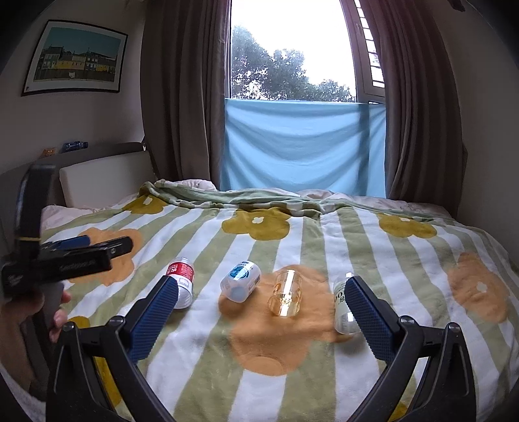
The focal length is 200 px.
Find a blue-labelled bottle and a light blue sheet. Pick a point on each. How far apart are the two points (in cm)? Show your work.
Blue-labelled bottle: at (242, 281), depth ≈ 36.9 cm
Light blue sheet: at (303, 146), depth ≈ 116.0 cm
Gap across the image ≈ 65.9 cm
Depth gap = 116.0 - 36.9 = 79.1 cm
Straight-line distance = √(gap across the image² + depth gap²) = √(65.9² + 79.1²) = 103.0 cm
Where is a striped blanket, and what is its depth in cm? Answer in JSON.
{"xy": [292, 373], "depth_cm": 22.8}
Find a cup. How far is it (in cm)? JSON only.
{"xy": [285, 294], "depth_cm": 35.3}
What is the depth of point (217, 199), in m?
0.877
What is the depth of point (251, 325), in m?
0.326
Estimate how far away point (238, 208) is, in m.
0.843
